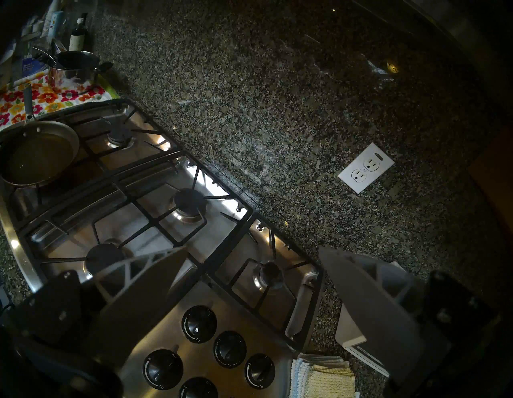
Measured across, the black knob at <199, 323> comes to 7 cm.
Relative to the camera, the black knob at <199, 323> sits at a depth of 34 cm.
